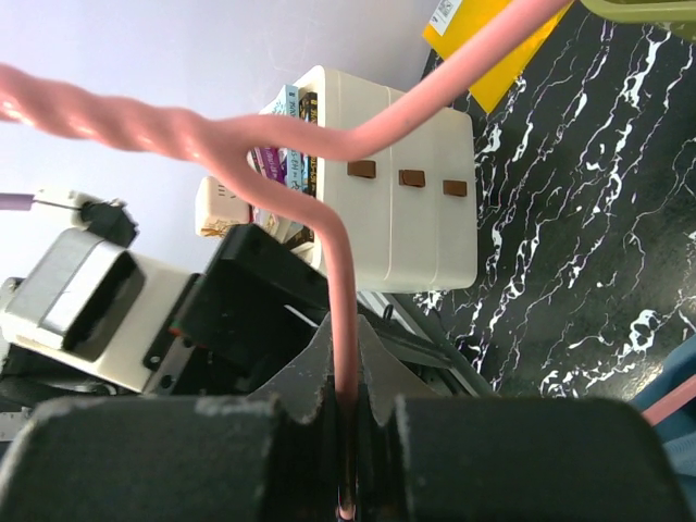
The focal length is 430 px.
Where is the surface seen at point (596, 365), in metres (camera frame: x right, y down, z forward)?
(0.263, 0.108, 0.454)

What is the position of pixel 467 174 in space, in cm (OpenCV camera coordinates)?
(16.8, -13.4, 62.4)

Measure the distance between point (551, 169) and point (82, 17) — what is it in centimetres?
64.6

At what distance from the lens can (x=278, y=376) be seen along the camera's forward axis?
0.292ft

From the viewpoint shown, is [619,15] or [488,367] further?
[488,367]

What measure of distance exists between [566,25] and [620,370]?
1.349 ft

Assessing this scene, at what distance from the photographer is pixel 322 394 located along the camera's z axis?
0.272ft

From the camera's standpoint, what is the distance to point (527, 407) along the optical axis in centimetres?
3.3

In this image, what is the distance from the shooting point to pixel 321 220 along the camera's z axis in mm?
95

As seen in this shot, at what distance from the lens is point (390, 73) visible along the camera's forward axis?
76.6 cm

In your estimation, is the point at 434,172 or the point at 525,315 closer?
the point at 525,315

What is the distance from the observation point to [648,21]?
0.916 ft

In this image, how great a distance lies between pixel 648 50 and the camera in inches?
16.99

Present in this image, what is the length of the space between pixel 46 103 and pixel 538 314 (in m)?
0.532

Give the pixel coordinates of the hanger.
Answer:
(338, 262)

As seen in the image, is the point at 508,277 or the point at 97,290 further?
the point at 508,277

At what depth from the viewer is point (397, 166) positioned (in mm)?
560

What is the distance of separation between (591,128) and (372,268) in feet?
0.975
